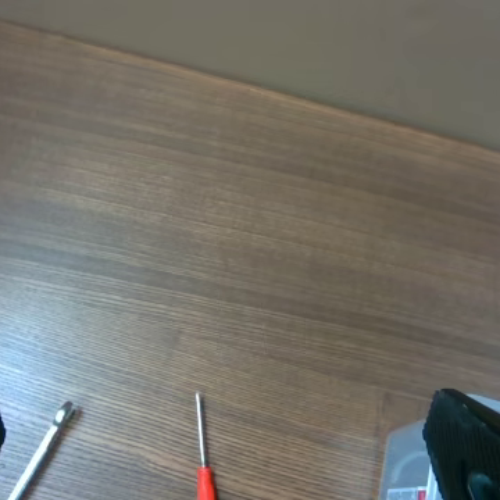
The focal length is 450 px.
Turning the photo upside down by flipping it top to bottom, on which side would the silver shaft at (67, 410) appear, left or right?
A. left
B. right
A.
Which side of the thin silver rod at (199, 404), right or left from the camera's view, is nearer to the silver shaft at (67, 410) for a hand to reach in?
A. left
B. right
A.
